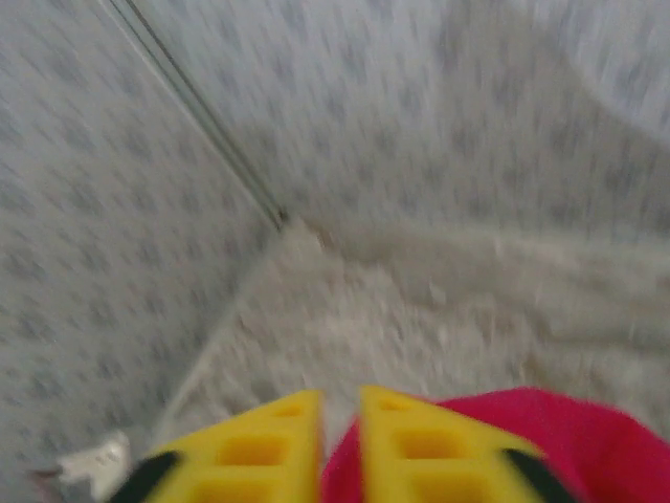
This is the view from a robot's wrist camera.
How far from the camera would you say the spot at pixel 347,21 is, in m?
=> The camera is 0.464 m from the spot at pixel 347,21.
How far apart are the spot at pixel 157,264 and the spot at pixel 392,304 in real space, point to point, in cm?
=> That's roughly 39.0 cm.
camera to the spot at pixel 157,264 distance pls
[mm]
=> 677 mm or so.
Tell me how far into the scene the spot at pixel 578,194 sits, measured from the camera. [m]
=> Looks like 0.516 m.
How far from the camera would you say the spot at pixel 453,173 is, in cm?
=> The camera is 58.2 cm from the spot at pixel 453,173.
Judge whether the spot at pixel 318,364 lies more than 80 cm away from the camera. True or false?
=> False.
